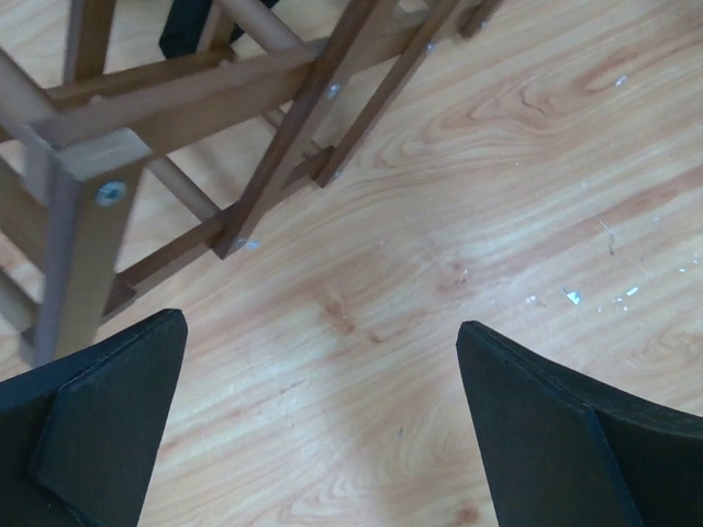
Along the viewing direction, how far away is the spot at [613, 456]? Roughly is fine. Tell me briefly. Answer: Somewhere near 3 in.
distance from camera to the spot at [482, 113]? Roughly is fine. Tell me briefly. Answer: Looks like 14 in.
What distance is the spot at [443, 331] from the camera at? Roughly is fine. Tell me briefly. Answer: Estimated at 13 in.
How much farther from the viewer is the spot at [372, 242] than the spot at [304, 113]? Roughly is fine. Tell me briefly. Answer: Close to 6 in.
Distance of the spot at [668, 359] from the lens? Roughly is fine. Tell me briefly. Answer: Depth: 14 in.
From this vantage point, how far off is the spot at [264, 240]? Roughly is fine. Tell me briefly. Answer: Maybe 13 in.
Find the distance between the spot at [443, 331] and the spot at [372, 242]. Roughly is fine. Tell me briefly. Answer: About 3 in.
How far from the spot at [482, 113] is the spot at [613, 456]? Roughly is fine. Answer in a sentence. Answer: My estimate is 12 in.
